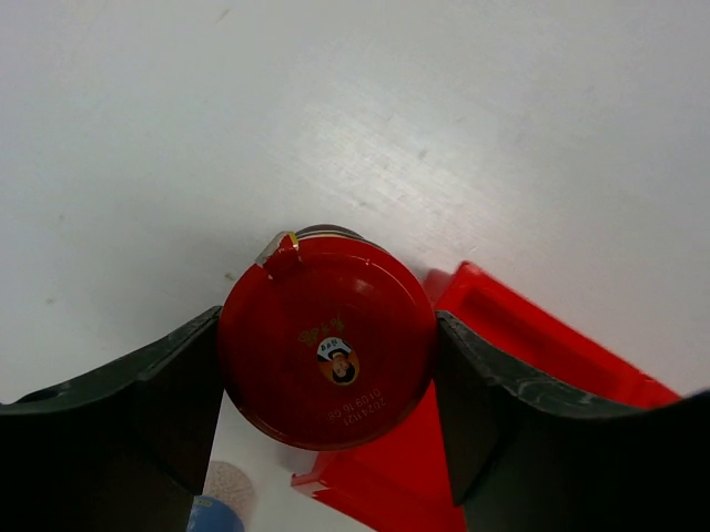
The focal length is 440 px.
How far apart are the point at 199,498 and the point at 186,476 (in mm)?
189

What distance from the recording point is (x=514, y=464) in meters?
0.075

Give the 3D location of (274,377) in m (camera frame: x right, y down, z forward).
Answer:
(-0.021, 0.031, 0.128)

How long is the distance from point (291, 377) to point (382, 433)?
3.4cm

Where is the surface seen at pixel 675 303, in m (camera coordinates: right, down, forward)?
(0.235, 0.024, 0.309)

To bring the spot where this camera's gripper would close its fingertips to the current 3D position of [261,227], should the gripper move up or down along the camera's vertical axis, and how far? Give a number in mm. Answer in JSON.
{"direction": "up", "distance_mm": 45}

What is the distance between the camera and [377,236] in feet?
0.963

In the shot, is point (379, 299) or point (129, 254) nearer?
point (379, 299)

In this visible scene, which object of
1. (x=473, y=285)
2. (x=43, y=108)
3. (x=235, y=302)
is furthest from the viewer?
(x=43, y=108)

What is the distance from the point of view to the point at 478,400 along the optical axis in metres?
0.094

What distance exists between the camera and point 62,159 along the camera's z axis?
0.279 m

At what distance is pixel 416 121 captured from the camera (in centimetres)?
28.6

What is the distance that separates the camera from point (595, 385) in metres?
0.251

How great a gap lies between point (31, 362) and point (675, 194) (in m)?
0.457

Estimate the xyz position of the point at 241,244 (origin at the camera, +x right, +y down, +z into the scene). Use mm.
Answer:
(-70, -17, 290)

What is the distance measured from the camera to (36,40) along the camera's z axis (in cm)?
27.0

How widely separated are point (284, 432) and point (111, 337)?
8.46 inches

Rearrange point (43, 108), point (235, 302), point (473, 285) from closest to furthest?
point (235, 302)
point (473, 285)
point (43, 108)

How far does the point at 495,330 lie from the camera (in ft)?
0.990

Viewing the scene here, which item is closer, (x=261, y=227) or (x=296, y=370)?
(x=296, y=370)

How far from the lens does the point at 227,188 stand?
28.5 cm

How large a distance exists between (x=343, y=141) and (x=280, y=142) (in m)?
0.041

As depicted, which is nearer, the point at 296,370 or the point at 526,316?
the point at 296,370

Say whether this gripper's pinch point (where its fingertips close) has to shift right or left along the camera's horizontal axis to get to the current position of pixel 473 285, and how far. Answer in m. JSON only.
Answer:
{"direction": "right", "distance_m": 0.069}

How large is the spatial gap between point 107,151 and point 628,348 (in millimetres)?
384

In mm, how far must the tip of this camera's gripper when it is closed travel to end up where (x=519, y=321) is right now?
129

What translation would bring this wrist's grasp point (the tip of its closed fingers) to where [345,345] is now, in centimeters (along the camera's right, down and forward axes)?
(0.5, 0.5, -2.2)
